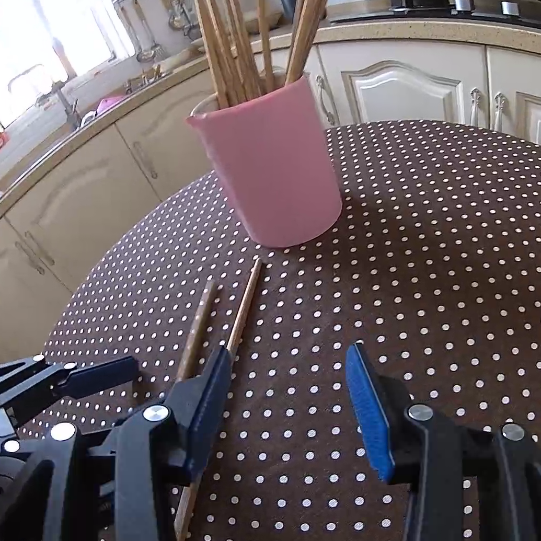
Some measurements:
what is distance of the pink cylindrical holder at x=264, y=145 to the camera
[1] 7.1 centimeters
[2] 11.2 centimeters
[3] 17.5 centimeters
3

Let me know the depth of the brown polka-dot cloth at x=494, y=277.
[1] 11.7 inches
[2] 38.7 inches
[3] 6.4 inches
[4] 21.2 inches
3

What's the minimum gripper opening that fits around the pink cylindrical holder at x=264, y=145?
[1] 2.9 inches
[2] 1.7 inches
1

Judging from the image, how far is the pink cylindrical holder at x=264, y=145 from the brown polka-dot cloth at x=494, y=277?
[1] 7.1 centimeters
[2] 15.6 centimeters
2

